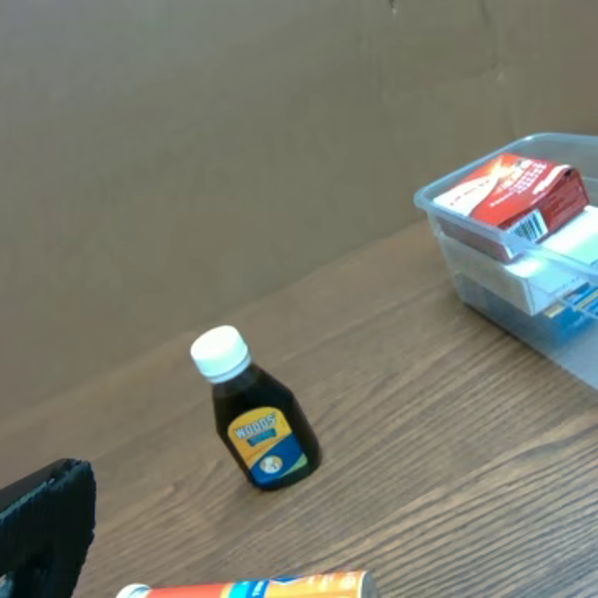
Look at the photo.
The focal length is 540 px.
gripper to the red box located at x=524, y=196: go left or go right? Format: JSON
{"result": "right"}
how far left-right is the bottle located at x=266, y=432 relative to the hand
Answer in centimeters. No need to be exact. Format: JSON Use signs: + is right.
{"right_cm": -5}
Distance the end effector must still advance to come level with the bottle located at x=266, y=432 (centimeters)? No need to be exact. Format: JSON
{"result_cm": 19}
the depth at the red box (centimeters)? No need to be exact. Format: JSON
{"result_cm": 35}
